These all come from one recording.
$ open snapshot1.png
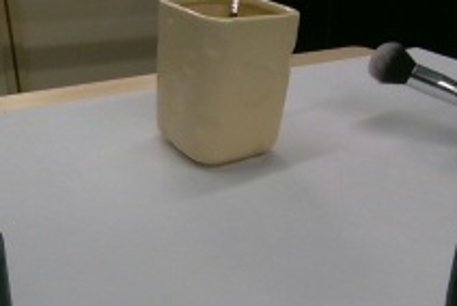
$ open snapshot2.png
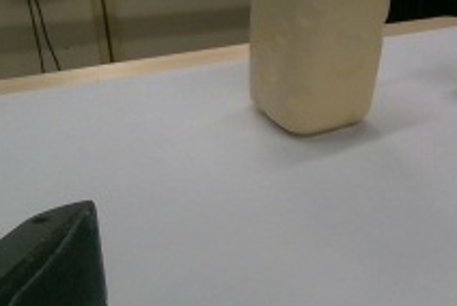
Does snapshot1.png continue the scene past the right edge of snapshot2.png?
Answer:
yes
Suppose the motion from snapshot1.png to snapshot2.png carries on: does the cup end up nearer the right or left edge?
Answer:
right
